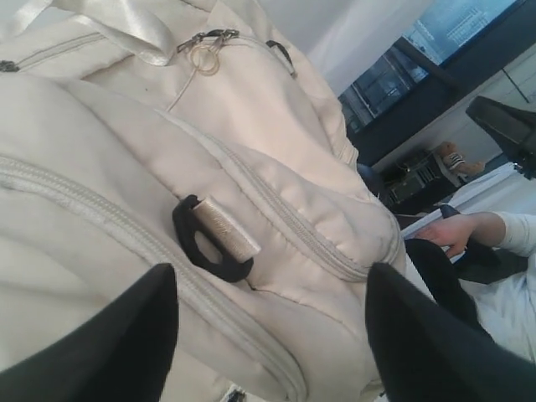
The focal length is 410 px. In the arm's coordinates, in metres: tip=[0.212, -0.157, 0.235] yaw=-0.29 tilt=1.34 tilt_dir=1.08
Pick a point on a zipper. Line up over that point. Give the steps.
Zipper: at (19, 176)
Where the gripper would land: (179, 360)
Offset right in the image ≈ -0.074 m
Offset up in the image ≈ 0.047 m
Image right, in the arm's axes = (cos(yaw), sin(yaw)) = (cos(-0.29), sin(-0.29)) = (0.958, -0.286)
Image up, in the arm's axes = (-sin(yaw), cos(yaw)) = (0.286, 0.958)
Move = offset right × image right + offset up × image up = -0.074 × (0.958, -0.286) + 0.047 × (0.286, 0.958) = (-0.057, 0.066) m
Goal = tip + move = (0.212, -0.157) + (-0.057, 0.066) = (0.155, -0.091) m
Distance to move = √((-0.057)² + 0.066²) = 0.087 m
Lined up to begin with (within 0.02 m)? 0.087 ≥ 0.02, so no
